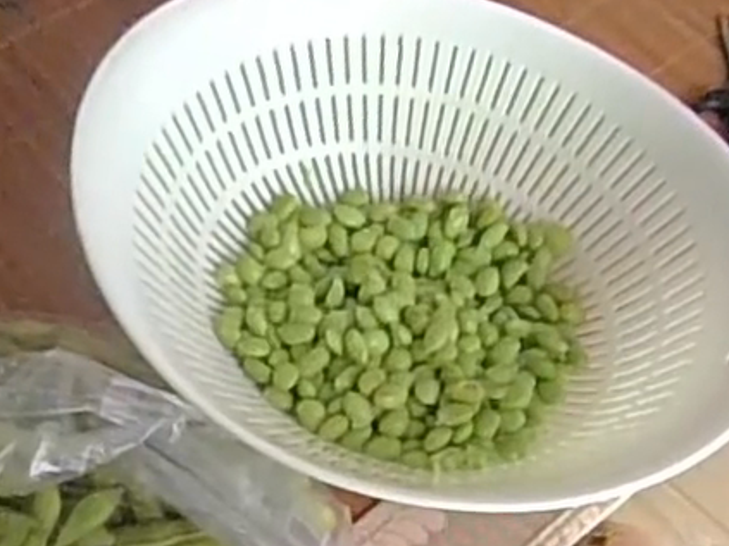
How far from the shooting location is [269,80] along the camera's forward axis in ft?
1.63

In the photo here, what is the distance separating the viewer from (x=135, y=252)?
0.42m

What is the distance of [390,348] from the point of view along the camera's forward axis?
0.45m

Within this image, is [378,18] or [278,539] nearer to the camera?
[278,539]

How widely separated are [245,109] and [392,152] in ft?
0.26

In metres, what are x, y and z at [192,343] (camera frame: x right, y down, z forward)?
(-0.072, 0.030, 0.423)

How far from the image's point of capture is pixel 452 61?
1.689ft

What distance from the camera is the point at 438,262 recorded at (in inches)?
19.58

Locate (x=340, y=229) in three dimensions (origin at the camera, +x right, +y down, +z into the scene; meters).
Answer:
(-0.012, -0.019, 0.504)

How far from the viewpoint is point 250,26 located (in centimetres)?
48.1

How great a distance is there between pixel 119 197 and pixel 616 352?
8.97 inches

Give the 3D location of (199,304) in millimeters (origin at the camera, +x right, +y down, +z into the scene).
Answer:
(-74, 15, 457)

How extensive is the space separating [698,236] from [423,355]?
0.13 metres

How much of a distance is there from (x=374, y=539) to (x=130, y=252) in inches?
6.24

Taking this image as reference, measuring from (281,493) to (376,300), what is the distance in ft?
0.36

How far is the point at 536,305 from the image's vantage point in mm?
485

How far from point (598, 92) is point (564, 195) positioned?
0.05 m

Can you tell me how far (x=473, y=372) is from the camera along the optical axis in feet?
1.46

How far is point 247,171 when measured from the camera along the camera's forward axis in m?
0.50
